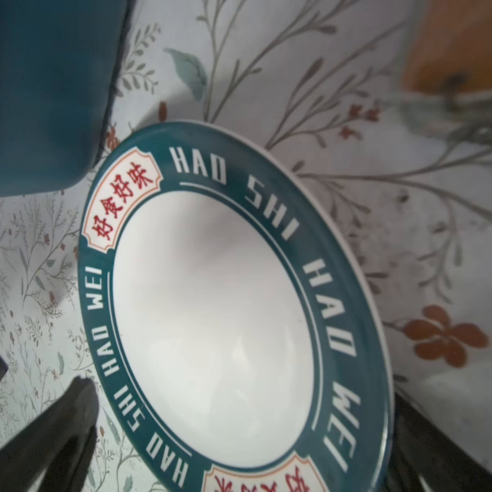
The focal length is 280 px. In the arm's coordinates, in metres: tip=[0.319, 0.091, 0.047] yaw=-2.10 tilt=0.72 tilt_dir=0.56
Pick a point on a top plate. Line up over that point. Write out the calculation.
Top plate: pixel (236, 342)
Going straight down, the gripper lands at: (268, 360)
Offset right in the picture ≈ -0.016 m
Offset up in the picture ≈ 0.002 m
Picture right, in the arm's axes = (cos(yaw), sin(yaw)) = (cos(-2.10), sin(-2.10)) = (-0.505, -0.863)
Picture up, in the arm's axes = (-sin(yaw), cos(yaw)) = (0.863, -0.505)
Move = offset right * picture right + offset up * picture up = -0.016 * (-0.505, -0.863) + 0.002 * (0.863, -0.505) = (0.010, 0.013) m
Target = tip + move = (0.319, 0.091) + (0.010, 0.013) = (0.329, 0.104) m
Distance to move = sqrt(0.010^2 + 0.013^2) = 0.016 m
Lined up to begin with (within 0.02 m)? 0.016 < 0.02, so yes
